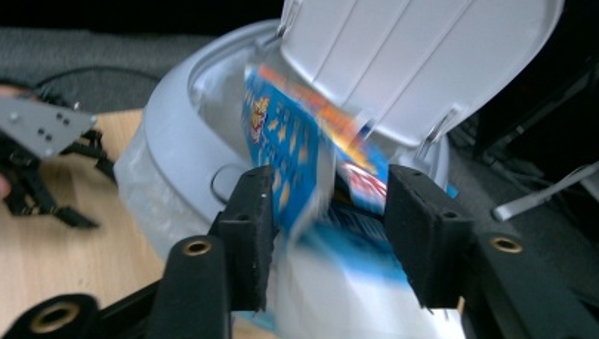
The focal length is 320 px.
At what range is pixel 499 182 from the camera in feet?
5.826

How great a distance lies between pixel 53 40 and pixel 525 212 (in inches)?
95.02

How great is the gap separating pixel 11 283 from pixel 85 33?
1.485 metres

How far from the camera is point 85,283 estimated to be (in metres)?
0.331

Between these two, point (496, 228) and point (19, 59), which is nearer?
point (19, 59)

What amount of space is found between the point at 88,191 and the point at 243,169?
0.311 metres

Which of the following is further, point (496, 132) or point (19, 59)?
point (496, 132)

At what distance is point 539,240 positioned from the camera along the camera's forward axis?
1.624 m

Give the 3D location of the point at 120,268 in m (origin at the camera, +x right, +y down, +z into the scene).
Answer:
(-0.194, 0.108, 0.350)

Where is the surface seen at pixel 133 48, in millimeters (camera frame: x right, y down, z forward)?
(-762, -558, 1473)

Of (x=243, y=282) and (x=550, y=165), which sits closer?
(x=243, y=282)

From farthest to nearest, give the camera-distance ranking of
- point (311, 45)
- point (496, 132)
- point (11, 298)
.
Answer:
point (496, 132) → point (11, 298) → point (311, 45)

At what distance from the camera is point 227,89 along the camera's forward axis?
23.8 cm

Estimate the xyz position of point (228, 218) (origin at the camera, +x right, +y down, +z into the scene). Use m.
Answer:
(-0.016, 0.011, 0.073)

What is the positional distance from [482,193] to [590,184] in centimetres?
47.4

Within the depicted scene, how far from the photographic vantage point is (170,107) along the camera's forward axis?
179 millimetres

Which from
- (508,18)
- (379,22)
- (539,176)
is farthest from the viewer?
(539,176)

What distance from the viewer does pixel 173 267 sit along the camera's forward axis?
6.2 cm

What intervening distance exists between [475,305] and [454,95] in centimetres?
19.5

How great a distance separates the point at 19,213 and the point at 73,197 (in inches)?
2.78

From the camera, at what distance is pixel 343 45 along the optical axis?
0.248m

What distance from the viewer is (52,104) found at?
290 mm

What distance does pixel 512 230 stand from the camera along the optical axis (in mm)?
1601
